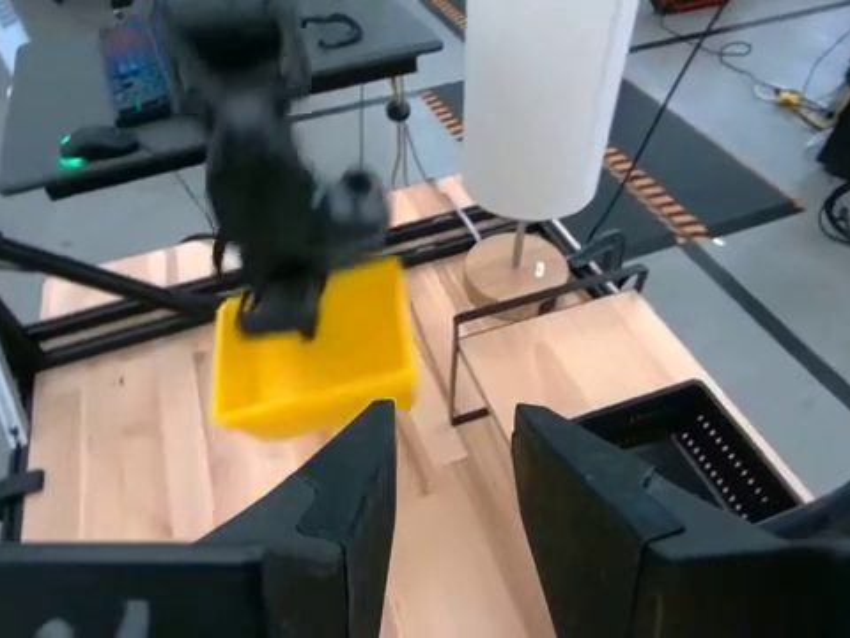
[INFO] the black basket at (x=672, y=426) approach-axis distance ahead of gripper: 31.1 cm
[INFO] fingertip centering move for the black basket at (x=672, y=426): Right: 20.4 cm / down: 18.7 cm
